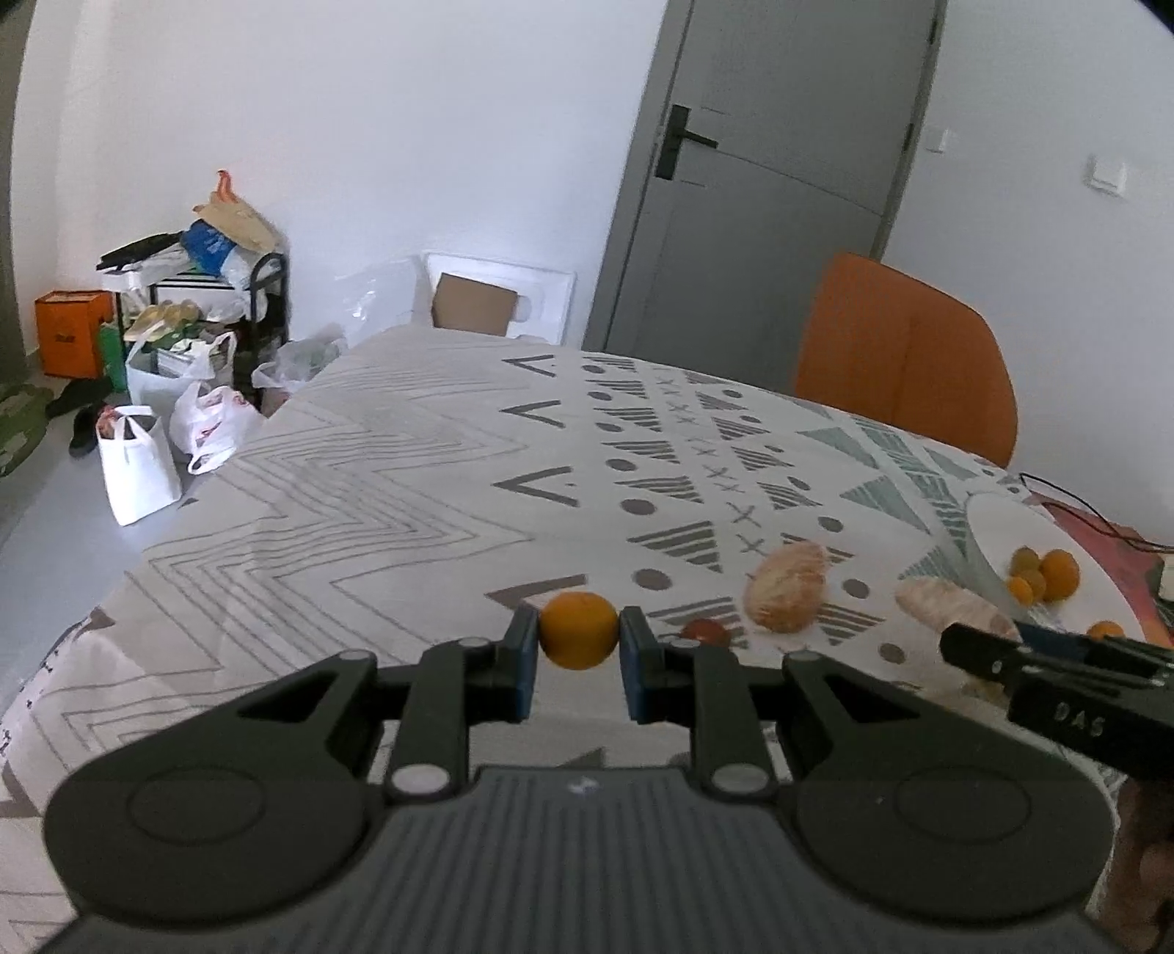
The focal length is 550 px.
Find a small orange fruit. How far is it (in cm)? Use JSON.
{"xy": [577, 624], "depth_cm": 13.2}
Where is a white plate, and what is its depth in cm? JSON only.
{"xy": [1000, 525], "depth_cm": 34.1}
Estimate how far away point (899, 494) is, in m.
0.386
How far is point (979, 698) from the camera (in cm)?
22.0
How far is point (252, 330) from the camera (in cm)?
140.6
